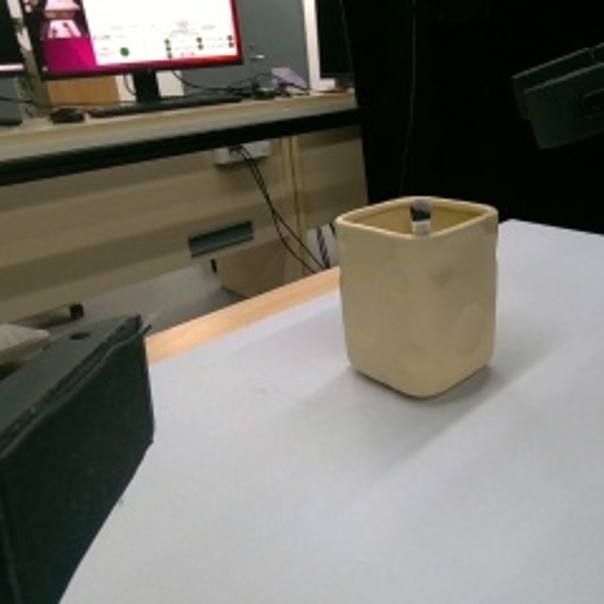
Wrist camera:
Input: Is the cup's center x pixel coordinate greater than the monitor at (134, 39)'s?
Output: Yes.
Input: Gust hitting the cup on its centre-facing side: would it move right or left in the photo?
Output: Right.
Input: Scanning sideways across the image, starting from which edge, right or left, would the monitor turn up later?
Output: Right.
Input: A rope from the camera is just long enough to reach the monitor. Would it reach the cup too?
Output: Yes.
